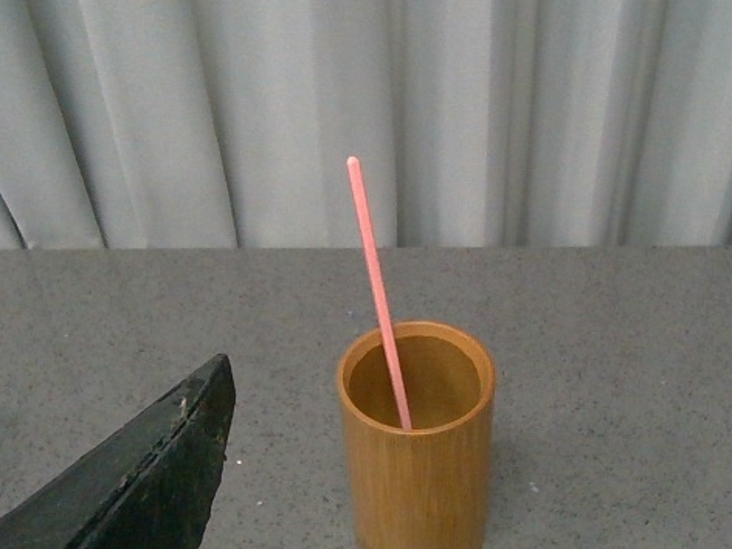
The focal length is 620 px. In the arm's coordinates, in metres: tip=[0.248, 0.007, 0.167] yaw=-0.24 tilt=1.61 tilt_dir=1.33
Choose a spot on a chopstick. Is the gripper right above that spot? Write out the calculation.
Chopstick: at (379, 295)
Going straight down, the gripper lands: below the image
Gap right in the image ≈ -0.037 m
Gap up in the image ≈ 0.202 m
Image right, in the arm's axes = (cos(yaw), sin(yaw)) = (cos(-0.24), sin(-0.24)) = (0.971, -0.238)
Image up, in the arm's axes = (-sin(yaw), cos(yaw)) = (0.238, 0.971)
Move = gap right · image right + gap up · image up = -0.037 · (0.971, -0.238) + 0.202 · (0.238, 0.971) = (0.012, 0.205) m
Goal = tip + move = (0.248, 0.007) + (0.012, 0.205) = (0.260, 0.212) m
Length of the move = √(0.012² + 0.205²) = 0.205 m
Lined up (within 0.02 m)? 0.205 ≥ 0.02, so no
